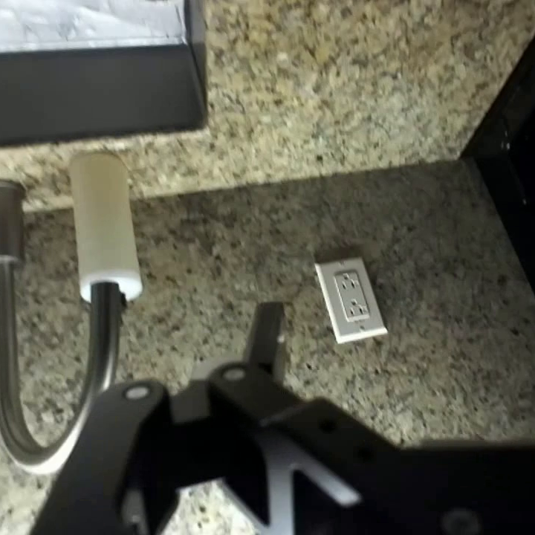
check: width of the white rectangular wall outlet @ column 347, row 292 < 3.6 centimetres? Nope.
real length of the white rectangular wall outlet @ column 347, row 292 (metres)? Roughly 0.114 metres at its longest.
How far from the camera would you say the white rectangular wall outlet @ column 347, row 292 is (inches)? About 28.9 inches from the camera.
